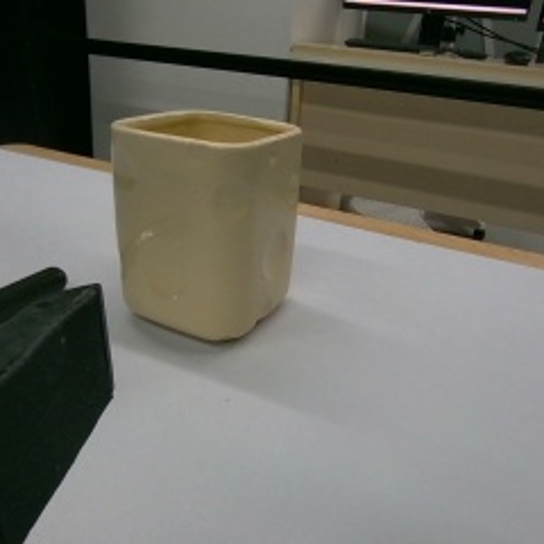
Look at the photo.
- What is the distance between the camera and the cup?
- Somewhere near 219 millimetres.
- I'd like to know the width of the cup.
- It's about 94 millimetres across.
